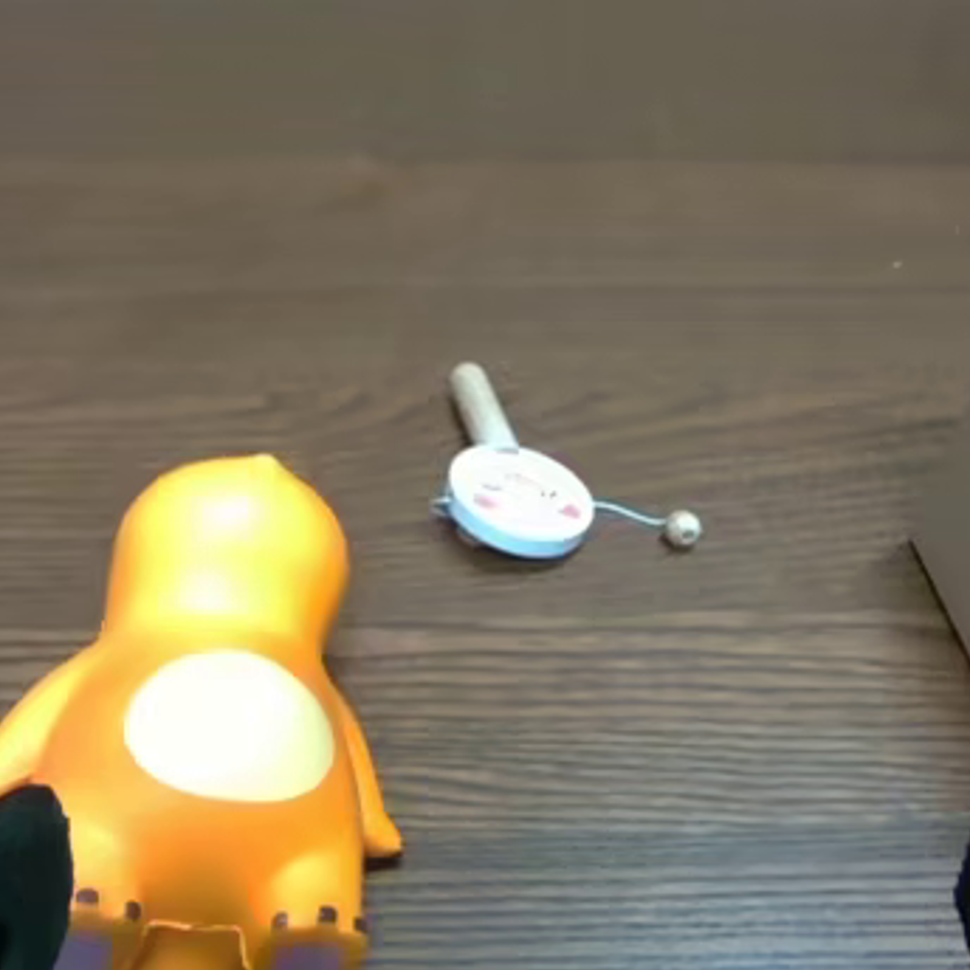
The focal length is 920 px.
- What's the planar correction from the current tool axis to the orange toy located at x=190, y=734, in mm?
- 60 millimetres left / 37 millimetres down
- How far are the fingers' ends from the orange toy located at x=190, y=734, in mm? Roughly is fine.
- 93 millimetres
